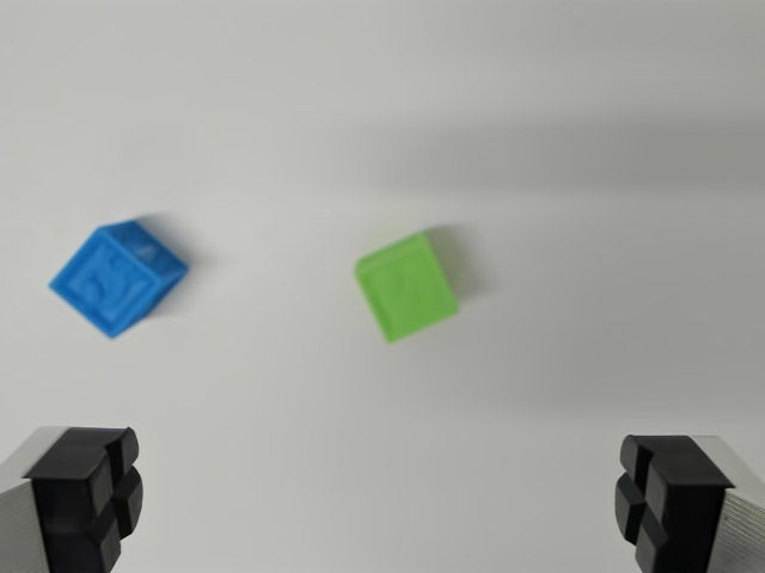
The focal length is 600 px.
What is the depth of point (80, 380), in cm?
46.3
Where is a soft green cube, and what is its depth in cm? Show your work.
Pixel: (402, 279)
Opposite edges: (370, 304), (441, 271)
Apparent span = √((441 − 370)² + (304 − 271)²) = 78 px
Physical span ≈ 5.2 cm
Distance from the camera = focal length × physical span ÷ apparent span = 600 × 5.2 ÷ 78 = 40.0 cm
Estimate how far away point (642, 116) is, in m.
0.43
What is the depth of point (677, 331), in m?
0.45
